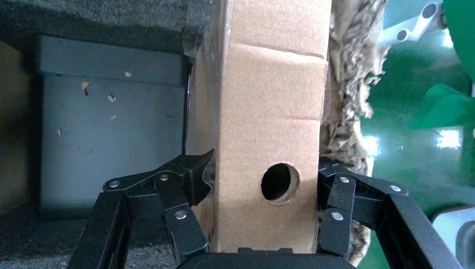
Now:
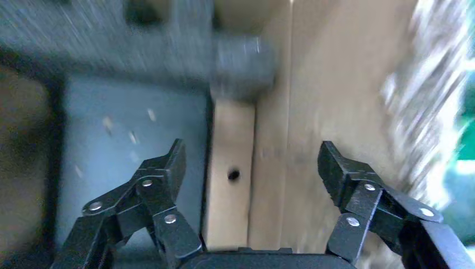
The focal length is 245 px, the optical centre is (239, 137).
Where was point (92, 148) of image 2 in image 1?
[72, 110]
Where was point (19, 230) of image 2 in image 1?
[6, 187]
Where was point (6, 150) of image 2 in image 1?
out of view
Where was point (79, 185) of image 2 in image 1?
[62, 146]
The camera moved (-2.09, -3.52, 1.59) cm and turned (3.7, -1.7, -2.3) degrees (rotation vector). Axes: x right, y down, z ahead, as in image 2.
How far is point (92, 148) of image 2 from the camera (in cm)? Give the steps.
Match in image 1: (72, 110)
Lens distortion: small
Without the rotation = (72, 110) rotated by (-3.7, 1.7, 2.3) degrees = (84, 120)
Disparity in y = 120 − 148 = -28 px
Pixels from centre = 120 − 137 = -17 px
Depth = (focal length × move down − pixels from centre × move ahead) ÷ disparity = (245 × (-3.52) − (-17) × 1.59) ÷ (-28) = (-862.4 − (-27.03)) ÷ (-28) = -835.37 ÷ (-28) = 29.8 cm
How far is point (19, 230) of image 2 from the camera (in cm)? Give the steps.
Match in image 1: (6, 187)
Lens distortion: small
Without the rotation = (6, 187) rotated by (-3.7, 1.7, 2.3) degrees = (14, 193)
Disparity in y = 193 − 230 = -37 px
Pixels from centre = 193 − 137 = 56 px
Depth = (focal length × move down − pixels from centre × move ahead) ÷ disparity = (245 × (-3.52) − 56 × 1.59) ÷ (-37) = (-862.4 − 89.04) ÷ (-37) = -951.44 ÷ (-37) = 25.7 cm
